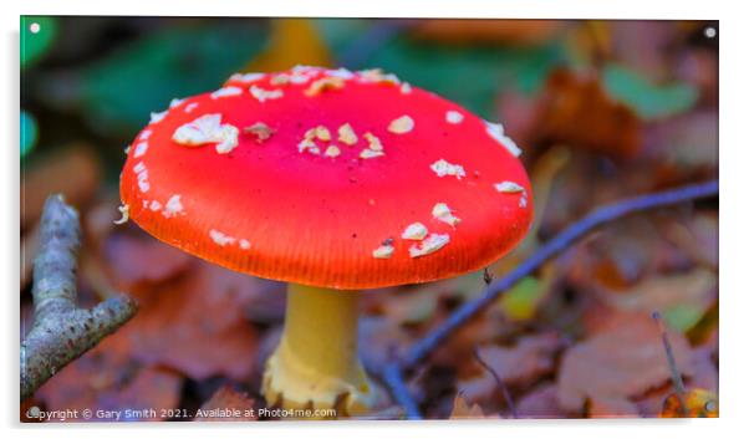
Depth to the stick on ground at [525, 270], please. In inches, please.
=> Approximately 17.2 inches.
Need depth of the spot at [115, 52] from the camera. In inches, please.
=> 16.4 inches.
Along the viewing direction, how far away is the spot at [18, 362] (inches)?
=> Around 15.9 inches.
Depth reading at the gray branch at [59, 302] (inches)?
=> Estimated at 15.8 inches.
